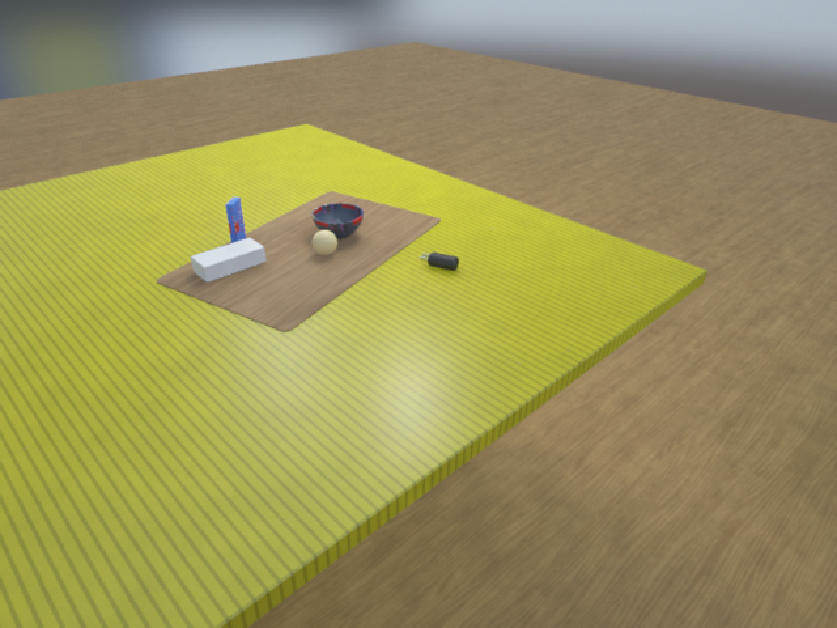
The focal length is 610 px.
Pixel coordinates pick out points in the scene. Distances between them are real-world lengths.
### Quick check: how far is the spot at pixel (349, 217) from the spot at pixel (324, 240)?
12 centimeters.

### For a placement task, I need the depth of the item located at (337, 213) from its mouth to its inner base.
3 centimeters.

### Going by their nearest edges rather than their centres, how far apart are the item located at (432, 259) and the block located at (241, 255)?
24 centimeters.

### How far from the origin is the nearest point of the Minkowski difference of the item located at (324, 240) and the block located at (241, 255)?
7 centimeters.

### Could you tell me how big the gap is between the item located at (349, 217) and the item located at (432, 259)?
13 centimeters.

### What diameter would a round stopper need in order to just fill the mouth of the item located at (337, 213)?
8 centimeters.

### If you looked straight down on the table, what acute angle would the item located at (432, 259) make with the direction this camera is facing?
67°.

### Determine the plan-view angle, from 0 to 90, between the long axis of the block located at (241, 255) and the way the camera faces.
46°.

